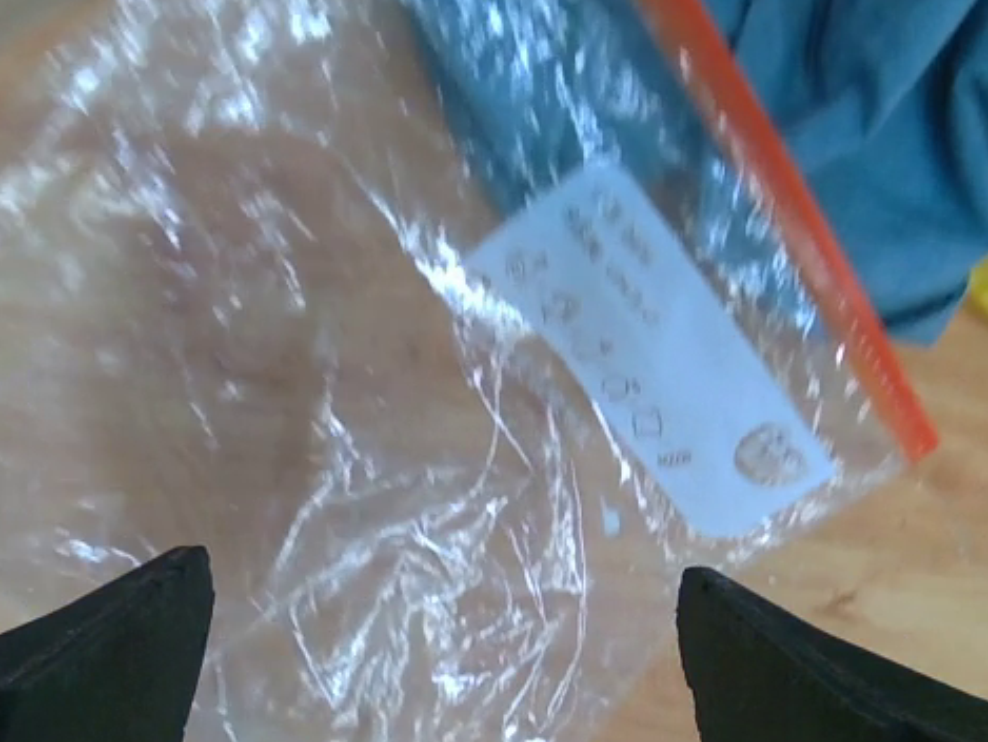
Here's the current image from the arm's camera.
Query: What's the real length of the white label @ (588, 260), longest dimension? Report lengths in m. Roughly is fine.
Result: 0.14 m.
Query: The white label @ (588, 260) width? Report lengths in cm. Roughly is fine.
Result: 5 cm.
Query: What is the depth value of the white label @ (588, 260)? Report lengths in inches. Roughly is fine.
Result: 10 in.
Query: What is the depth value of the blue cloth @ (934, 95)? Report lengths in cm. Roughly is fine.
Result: 25 cm.
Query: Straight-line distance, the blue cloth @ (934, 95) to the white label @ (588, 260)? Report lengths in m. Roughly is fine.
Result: 0.12 m.
